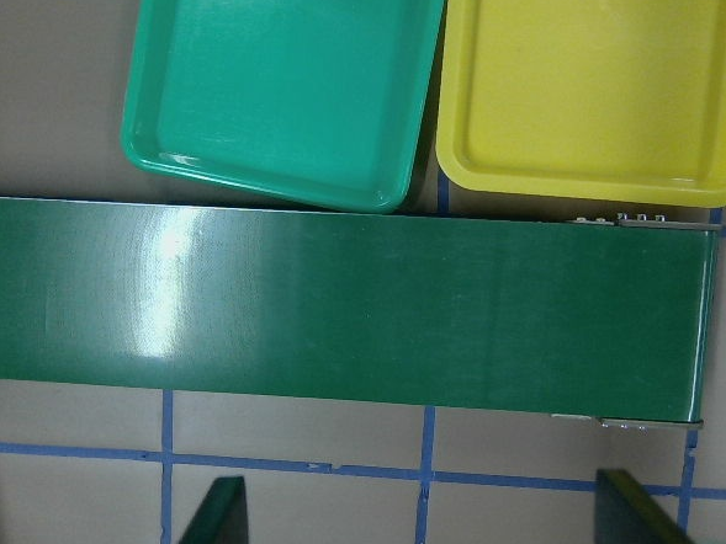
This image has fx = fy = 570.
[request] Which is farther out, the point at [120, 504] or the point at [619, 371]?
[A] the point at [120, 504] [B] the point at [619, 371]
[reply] [A]
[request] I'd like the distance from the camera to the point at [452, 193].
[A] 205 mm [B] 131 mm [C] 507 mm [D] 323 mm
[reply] [C]
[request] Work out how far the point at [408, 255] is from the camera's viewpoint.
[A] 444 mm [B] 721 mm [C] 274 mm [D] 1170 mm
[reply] [A]
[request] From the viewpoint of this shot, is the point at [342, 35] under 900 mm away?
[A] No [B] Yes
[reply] [B]
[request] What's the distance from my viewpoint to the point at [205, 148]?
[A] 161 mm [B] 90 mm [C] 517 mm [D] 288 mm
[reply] [C]
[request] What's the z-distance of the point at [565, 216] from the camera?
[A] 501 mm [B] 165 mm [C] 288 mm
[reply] [A]
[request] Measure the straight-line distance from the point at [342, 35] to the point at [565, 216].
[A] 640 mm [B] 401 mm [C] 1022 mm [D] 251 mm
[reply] [D]
